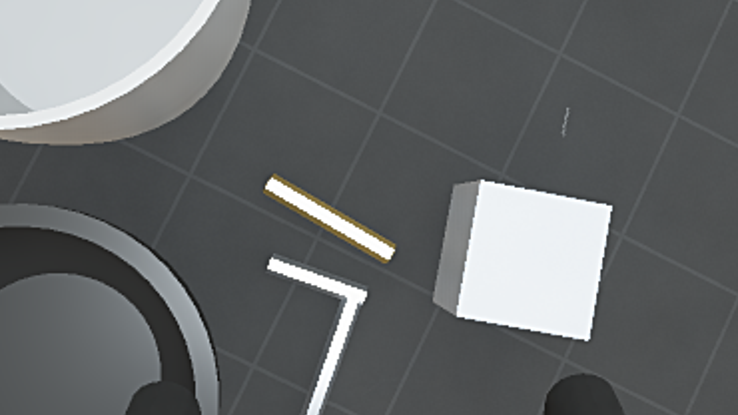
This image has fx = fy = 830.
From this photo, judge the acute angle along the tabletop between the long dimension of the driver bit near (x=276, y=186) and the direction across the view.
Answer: 30 degrees
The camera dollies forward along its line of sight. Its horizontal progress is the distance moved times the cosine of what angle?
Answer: 84 degrees
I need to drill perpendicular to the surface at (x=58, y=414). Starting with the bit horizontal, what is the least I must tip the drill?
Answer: 90 degrees
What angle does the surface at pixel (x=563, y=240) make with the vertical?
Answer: 90 degrees
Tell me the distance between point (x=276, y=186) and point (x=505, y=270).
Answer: 6.0 cm
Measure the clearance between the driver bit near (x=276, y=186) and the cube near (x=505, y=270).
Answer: 1.2 cm
